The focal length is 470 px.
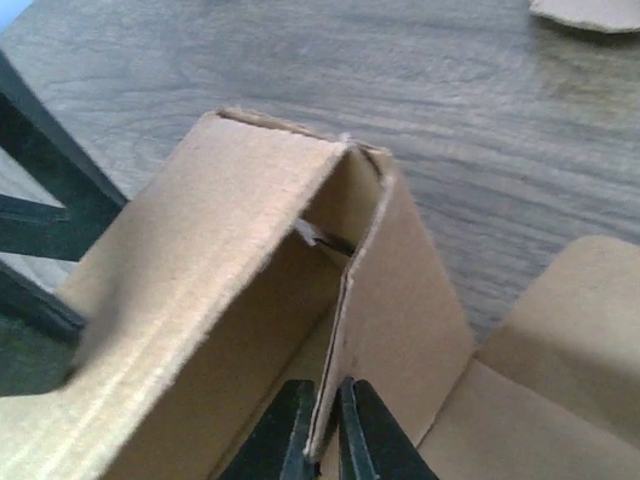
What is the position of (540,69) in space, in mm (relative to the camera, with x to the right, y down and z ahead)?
(91, -71, 195)

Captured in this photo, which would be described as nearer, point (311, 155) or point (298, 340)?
point (311, 155)

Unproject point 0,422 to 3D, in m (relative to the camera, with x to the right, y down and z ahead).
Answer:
(-0.055, 0.031, 0.080)

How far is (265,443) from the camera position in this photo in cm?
6.6

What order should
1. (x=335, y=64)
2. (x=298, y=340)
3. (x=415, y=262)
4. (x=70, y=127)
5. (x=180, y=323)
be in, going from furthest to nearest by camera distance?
(x=70, y=127), (x=335, y=64), (x=298, y=340), (x=415, y=262), (x=180, y=323)

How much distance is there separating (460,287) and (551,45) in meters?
0.117

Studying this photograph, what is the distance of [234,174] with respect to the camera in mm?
91

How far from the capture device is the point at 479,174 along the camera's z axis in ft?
0.592

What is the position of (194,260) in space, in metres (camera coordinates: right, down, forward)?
(-0.022, 0.004, 0.081)

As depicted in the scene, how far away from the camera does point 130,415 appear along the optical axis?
0.069 m

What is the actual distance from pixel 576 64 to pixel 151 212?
0.178 metres

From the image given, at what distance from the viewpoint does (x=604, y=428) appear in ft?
0.409

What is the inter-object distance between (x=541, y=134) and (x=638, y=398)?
9.8cm

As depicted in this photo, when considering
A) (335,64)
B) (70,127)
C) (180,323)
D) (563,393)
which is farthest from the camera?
(70,127)

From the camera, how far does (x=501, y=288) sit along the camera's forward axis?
0.155 metres

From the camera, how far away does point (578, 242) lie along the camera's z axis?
0.500ft

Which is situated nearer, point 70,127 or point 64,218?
point 64,218

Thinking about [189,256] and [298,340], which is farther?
[298,340]

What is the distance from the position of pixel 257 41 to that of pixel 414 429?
0.823 ft

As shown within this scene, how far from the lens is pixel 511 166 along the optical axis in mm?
177

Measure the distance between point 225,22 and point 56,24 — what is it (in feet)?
0.838

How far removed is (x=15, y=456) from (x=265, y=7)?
306mm

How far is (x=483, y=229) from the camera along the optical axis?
0.168 m
